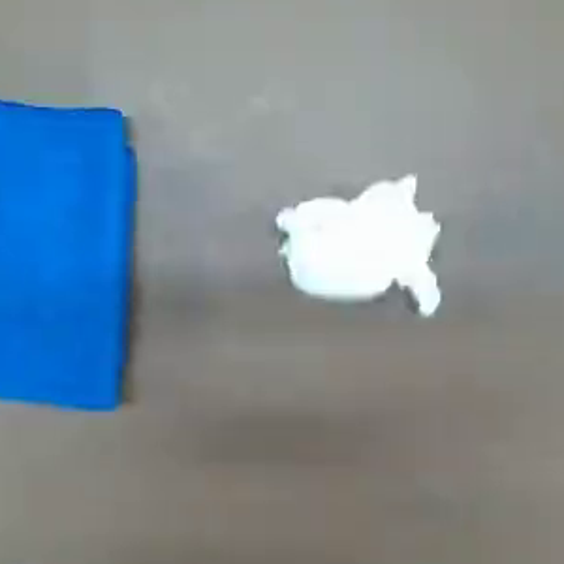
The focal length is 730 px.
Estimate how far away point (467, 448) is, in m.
0.487
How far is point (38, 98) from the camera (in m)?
0.438
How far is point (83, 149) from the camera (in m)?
0.423
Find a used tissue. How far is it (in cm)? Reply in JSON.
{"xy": [358, 249], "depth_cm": 44.6}
